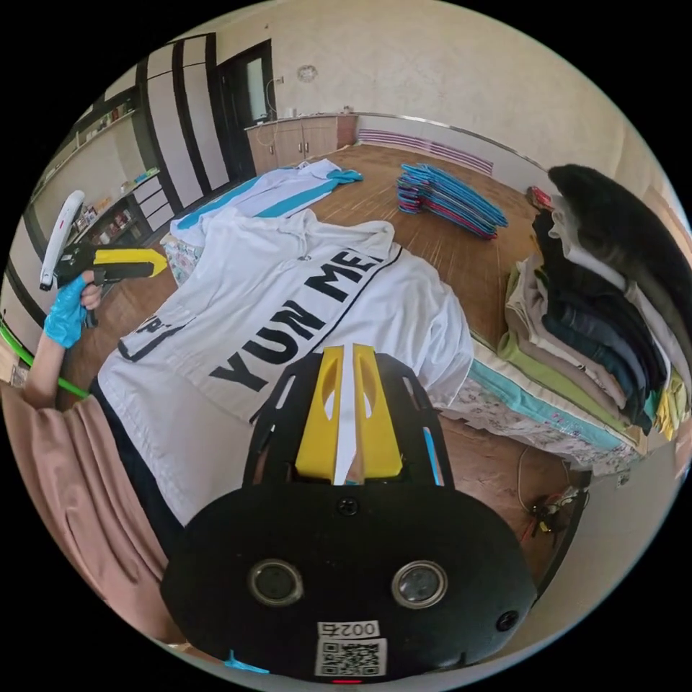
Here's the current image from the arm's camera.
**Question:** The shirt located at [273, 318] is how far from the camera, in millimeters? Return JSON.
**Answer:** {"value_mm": 406}

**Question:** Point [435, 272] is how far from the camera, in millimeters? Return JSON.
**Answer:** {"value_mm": 454}

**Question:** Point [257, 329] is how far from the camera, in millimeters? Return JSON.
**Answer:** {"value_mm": 387}

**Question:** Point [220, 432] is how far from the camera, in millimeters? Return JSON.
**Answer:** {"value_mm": 231}

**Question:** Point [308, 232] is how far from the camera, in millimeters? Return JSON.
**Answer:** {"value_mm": 570}

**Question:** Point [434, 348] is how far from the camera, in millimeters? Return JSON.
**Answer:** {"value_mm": 421}

